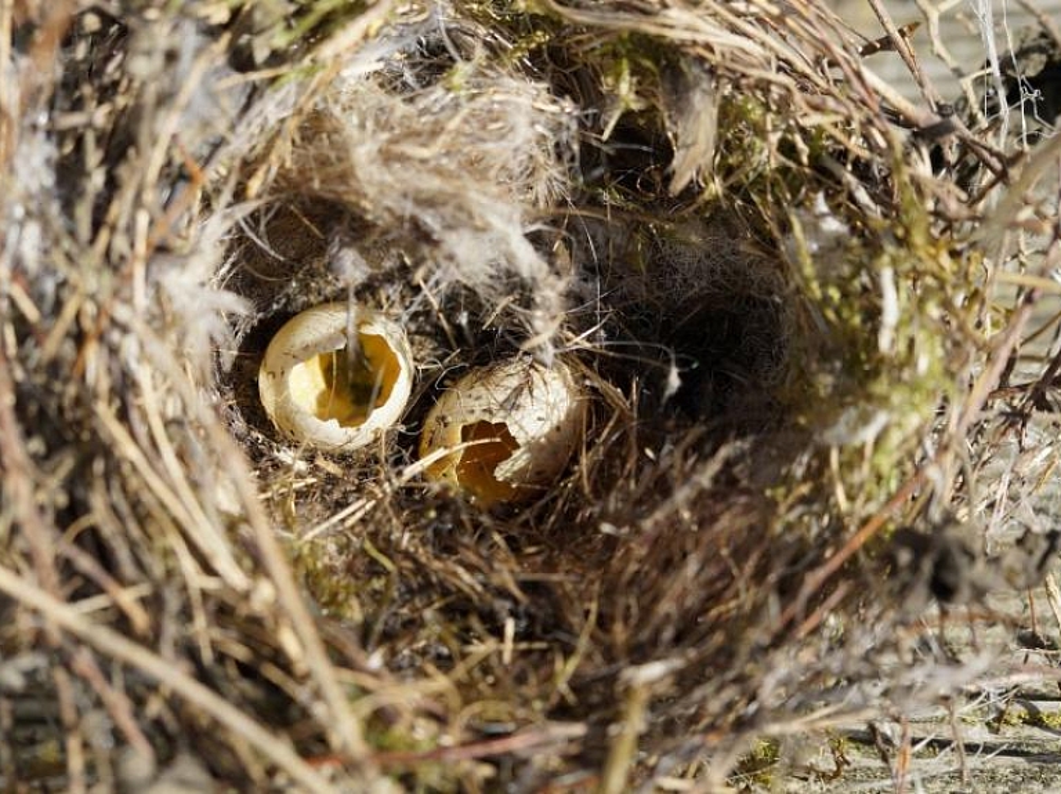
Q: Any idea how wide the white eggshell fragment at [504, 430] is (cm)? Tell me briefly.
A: Around 1.2 cm, I'd say.
